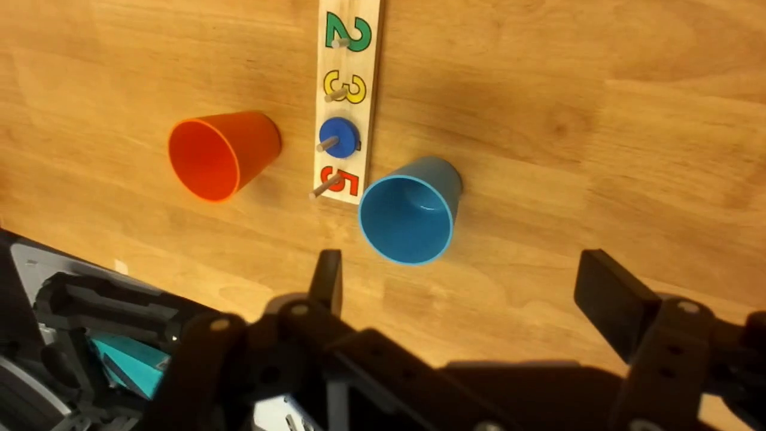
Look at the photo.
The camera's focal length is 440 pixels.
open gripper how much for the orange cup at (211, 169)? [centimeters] The orange cup at (211, 169) is approximately 10.0 cm in width.
